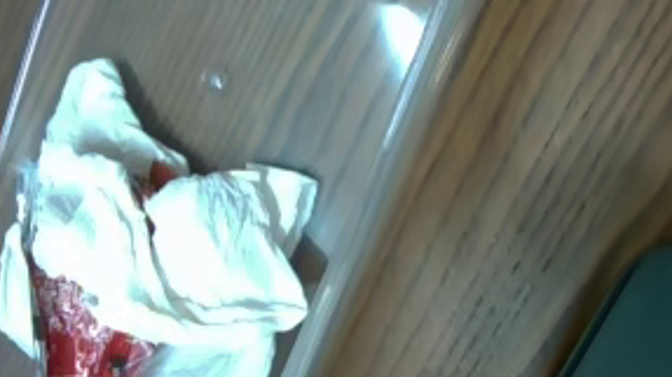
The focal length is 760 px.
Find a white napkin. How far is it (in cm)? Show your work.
Location: (193, 286)
Endpoints: (37, 190), (277, 331)
Apparent span = sqrt((277 - 37)**2 + (331 - 190)**2) = 278 px
True span ~ 9.9 cm
Distance from the camera = focal length * true span / apparent span = 760 * 9.9 / 278 = 27.1 cm
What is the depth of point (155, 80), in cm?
29.4
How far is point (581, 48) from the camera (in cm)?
24.9
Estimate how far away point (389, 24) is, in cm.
26.6
